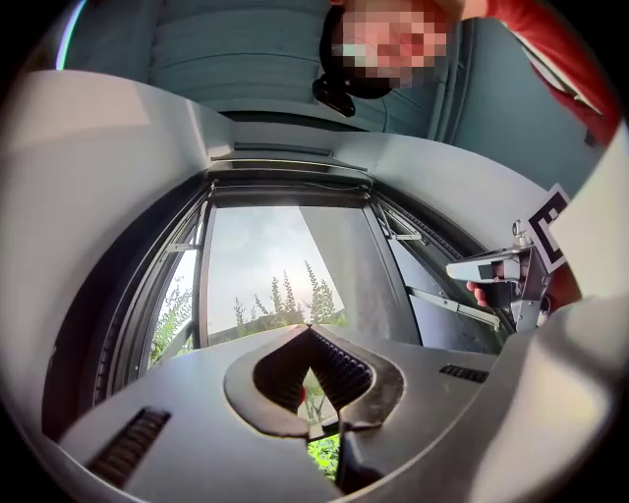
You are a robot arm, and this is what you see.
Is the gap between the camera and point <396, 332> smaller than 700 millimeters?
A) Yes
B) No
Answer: A
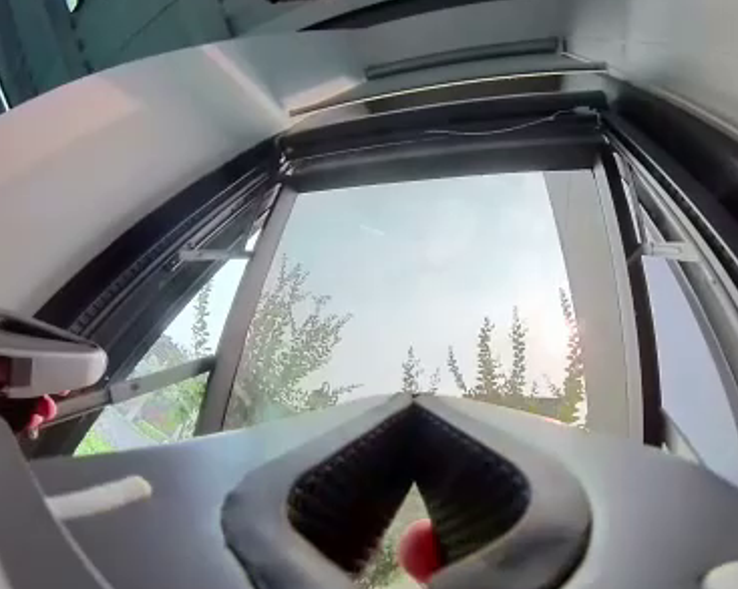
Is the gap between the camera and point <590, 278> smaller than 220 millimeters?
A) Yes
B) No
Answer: B
